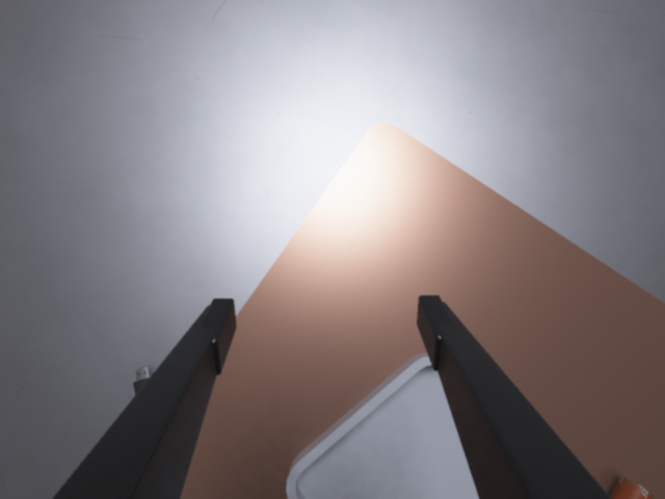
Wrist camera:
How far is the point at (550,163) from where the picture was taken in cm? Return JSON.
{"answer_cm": 30.5}
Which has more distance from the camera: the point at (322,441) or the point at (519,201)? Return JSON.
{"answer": "point at (519,201)"}
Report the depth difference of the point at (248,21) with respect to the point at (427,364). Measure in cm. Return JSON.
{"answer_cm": 4.6}
